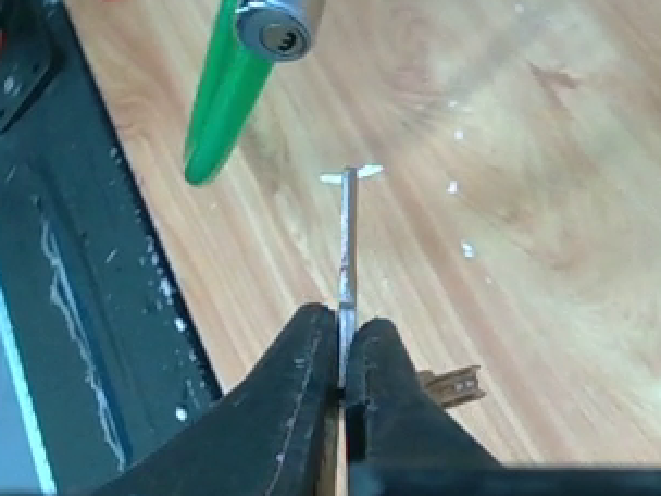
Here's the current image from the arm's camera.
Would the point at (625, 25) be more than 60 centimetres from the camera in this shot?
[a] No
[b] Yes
a
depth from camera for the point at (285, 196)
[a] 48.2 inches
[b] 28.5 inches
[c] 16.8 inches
c
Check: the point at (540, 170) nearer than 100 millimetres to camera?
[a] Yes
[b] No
b
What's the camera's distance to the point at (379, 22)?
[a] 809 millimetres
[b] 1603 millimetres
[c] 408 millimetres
c
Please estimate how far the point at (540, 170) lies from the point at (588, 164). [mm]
19 millimetres.
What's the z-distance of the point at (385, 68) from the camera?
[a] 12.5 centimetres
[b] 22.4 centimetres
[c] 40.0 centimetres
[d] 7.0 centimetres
c
